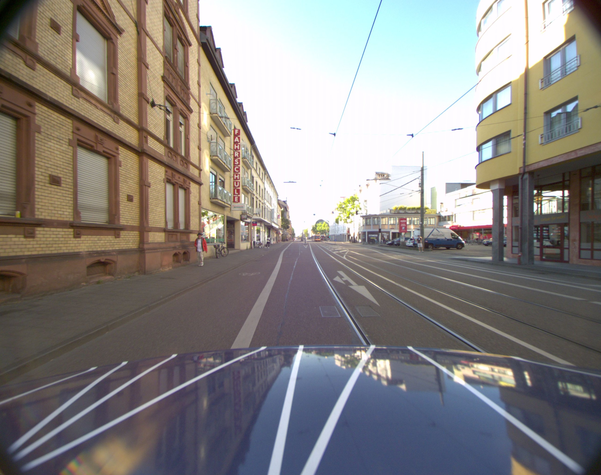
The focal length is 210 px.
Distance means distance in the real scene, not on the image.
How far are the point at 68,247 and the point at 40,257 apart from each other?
62 cm

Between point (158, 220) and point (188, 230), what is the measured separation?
2.34m

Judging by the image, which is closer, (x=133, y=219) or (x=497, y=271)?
(x=133, y=219)

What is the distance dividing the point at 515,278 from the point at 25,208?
15.3 metres

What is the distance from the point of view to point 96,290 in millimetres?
5940

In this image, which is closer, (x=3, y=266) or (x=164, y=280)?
(x=3, y=266)

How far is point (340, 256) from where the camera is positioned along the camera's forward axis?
17.4 m

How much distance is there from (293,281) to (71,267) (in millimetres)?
6294

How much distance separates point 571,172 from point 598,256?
15.0ft

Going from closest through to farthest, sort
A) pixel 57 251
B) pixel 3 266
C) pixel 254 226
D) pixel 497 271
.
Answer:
pixel 3 266 < pixel 57 251 < pixel 497 271 < pixel 254 226

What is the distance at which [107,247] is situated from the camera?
21.6 feet

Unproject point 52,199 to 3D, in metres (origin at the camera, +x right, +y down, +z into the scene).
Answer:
(-5.98, -0.96, 5.06)

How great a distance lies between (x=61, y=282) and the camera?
5.18 metres

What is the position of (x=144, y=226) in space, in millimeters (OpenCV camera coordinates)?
(-5889, -505, 7913)

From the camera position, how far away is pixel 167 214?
9648 millimetres

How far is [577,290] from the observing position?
21.8ft

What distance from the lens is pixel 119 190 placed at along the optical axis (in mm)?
6987

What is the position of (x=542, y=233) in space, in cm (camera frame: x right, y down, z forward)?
(1476, -37, 1294)

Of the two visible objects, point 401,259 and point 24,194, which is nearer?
point 24,194

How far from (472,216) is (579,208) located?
112 ft

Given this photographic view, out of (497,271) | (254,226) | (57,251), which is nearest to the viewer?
(57,251)

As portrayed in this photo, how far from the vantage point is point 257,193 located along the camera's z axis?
30280 mm

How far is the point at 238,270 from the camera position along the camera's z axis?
11397 millimetres
